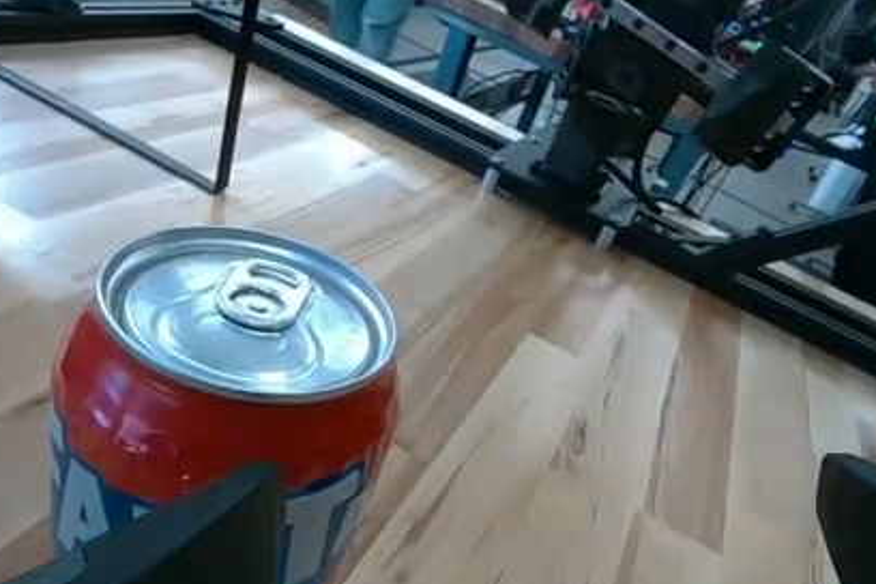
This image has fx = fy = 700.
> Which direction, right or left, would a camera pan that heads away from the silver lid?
right
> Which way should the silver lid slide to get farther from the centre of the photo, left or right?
left
